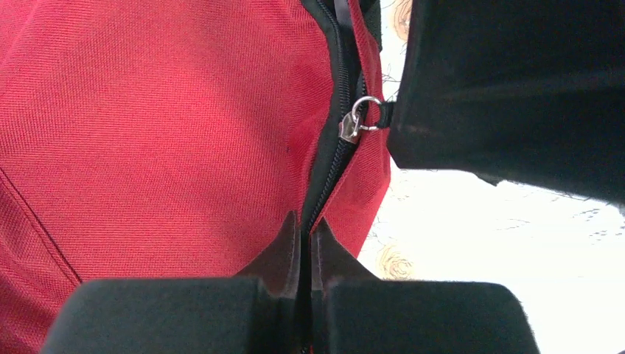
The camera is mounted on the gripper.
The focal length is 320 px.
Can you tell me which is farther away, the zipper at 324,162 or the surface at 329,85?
the surface at 329,85
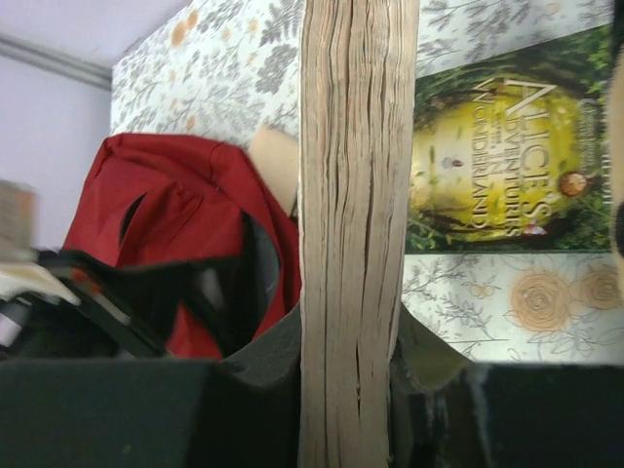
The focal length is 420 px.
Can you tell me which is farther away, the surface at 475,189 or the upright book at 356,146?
the surface at 475,189
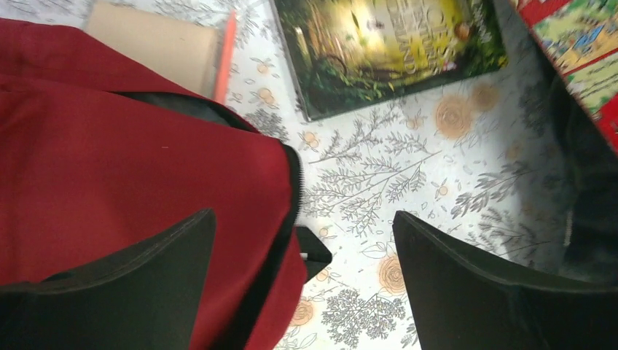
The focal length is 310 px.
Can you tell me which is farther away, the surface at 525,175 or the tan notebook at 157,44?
the surface at 525,175
